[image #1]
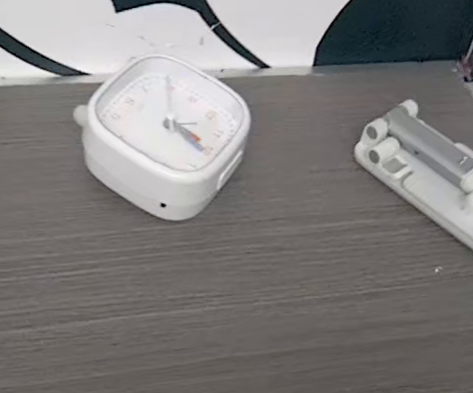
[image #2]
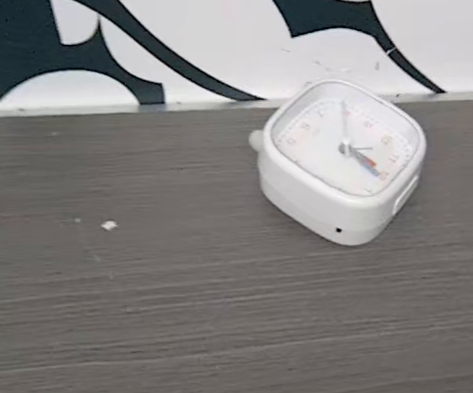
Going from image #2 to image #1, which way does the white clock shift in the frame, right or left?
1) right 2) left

2

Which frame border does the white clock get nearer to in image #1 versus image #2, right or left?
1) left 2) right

1

